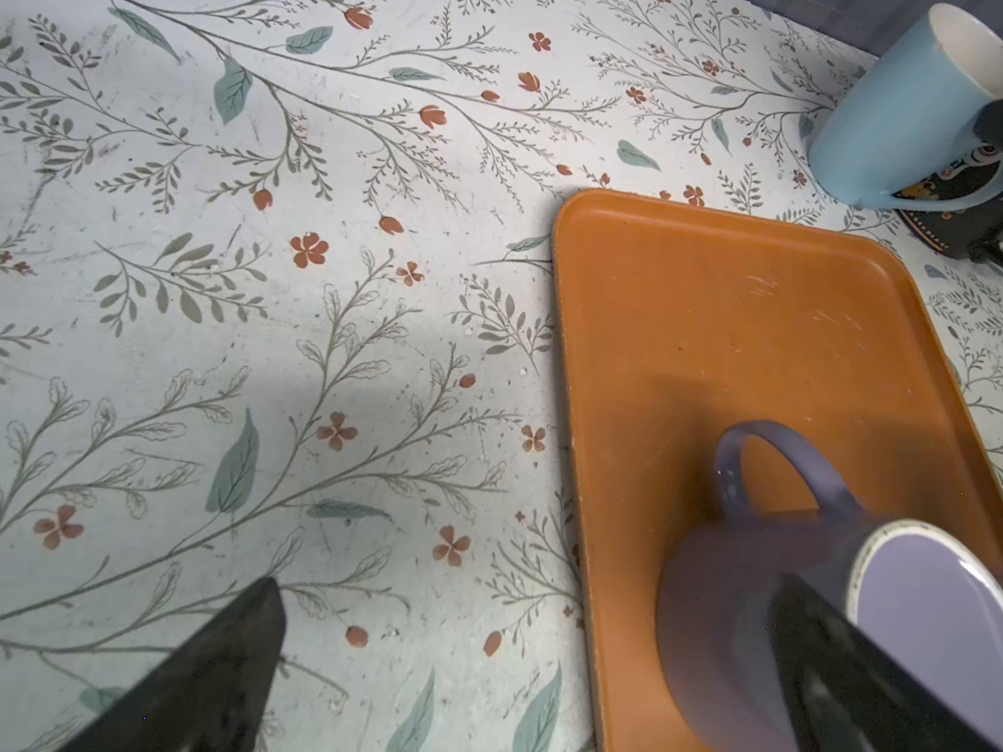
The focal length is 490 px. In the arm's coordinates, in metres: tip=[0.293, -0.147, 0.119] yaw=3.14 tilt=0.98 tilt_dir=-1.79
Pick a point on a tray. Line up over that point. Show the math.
Tray: pixel (733, 312)
Spot straight below the gripper: (435, 604)
Error right in the picture ≈ 0.162 m
Error up in the picture ≈ 0.139 m
Picture right, in the arm's axes = (cos(yaw), sin(yaw)) = (cos(3.14), sin(3.14)) = (-1.000, 0.002)
Picture up, in the arm's axes = (-sin(yaw), cos(yaw)) = (-0.002, -1.000)
Move = error right × picture right + error up × picture up = 0.162 × (-1.000, 0.002) + 0.139 × (-0.002, -1.000) = (-0.162, -0.139) m
New position = tip + move = (0.293, -0.147) + (-0.162, -0.139) = (0.131, -0.286) m
Length of the move = √((-0.162)² + (-0.139)²) = 0.213 m
Already lined up (within 0.02 m)? 0.213 ≥ 0.02, so no
